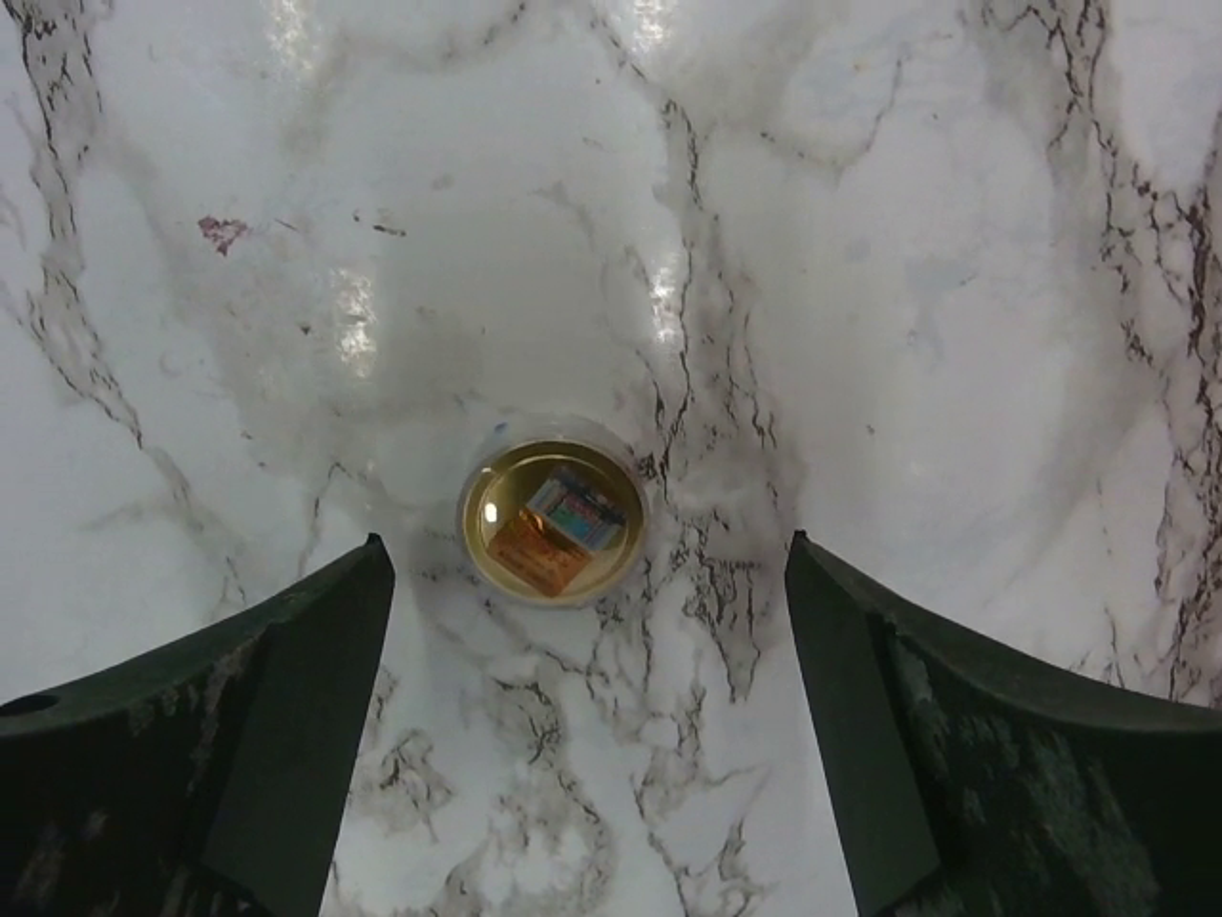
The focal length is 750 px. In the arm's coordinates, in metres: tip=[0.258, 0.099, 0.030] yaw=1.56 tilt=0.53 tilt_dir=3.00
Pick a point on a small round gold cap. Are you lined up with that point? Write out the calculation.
Small round gold cap: at (552, 524)
Spot straight below the gripper: (584, 551)
Error right in the image ~ -0.006 m
Error up in the image ~ 0.006 m
Image right, in the arm's axes = (cos(yaw), sin(yaw)) = (cos(1.56), sin(1.56)) = (0.011, 1.000)
Image up, in the arm's axes = (-sin(yaw), cos(yaw)) = (-1.000, 0.011)
Move = error right * image right + error up * image up = -0.006 * (0.011, 1.000) + 0.006 * (-1.000, 0.011) = (-0.006, -0.006) m
New position = tip + move = (0.258, 0.099) + (-0.006, -0.006) = (0.252, 0.093) m
Length of the move = sqrt((-0.006)**2 + (-0.006)**2) = 0.008 m
Lined up (within 0.02 m)? 0.008 < 0.02, so yes
